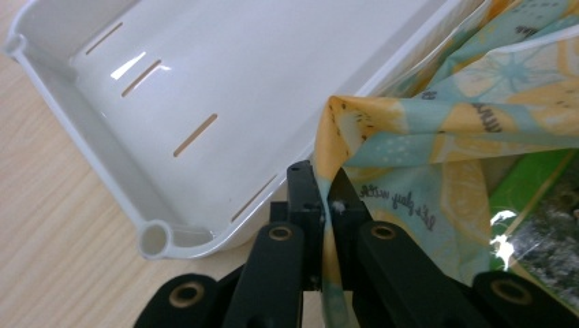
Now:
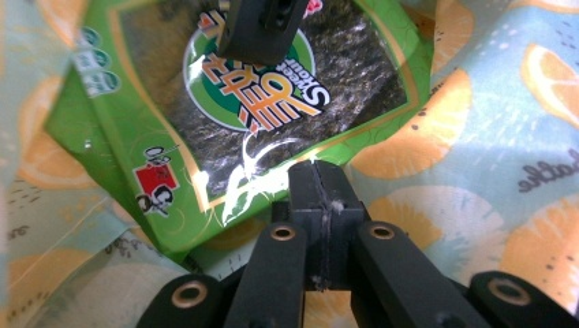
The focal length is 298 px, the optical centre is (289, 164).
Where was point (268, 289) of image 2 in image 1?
on the gripper
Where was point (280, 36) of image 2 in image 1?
moved
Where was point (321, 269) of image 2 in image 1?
moved
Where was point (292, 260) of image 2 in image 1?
on the gripper
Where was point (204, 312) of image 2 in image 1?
on the gripper
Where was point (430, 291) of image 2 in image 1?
on the gripper
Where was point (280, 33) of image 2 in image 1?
moved
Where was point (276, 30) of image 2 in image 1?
moved
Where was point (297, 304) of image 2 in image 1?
on the gripper
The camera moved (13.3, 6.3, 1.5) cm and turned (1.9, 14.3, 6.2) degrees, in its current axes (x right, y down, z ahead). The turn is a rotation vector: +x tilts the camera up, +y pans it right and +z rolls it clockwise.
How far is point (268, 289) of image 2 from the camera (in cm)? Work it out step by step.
Same point in image 1: it moves with the camera, so can't triangulate
Depth ≈ 5.4 cm
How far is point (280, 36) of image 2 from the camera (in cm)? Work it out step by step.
Same point in image 1: it moved, so can't triangulate
Depth ≈ 10.3 cm
